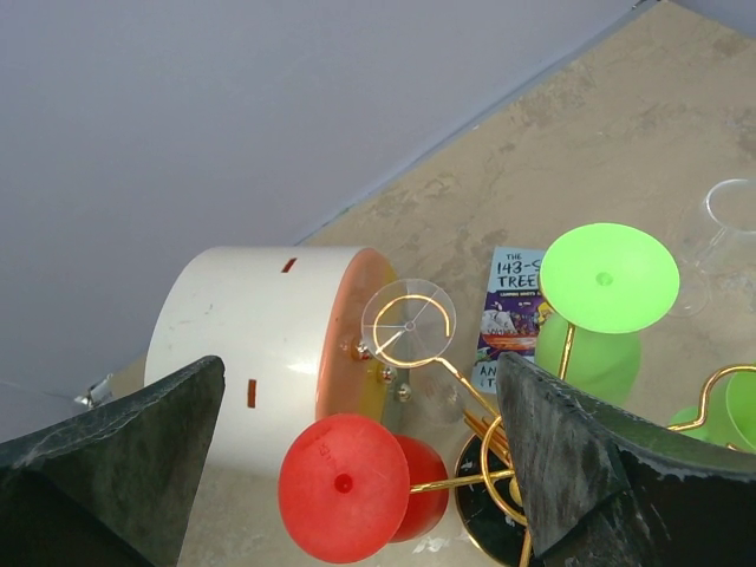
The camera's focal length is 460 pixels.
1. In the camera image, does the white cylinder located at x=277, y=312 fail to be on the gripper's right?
Yes.
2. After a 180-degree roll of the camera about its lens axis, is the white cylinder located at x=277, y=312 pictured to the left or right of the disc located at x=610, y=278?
Right.
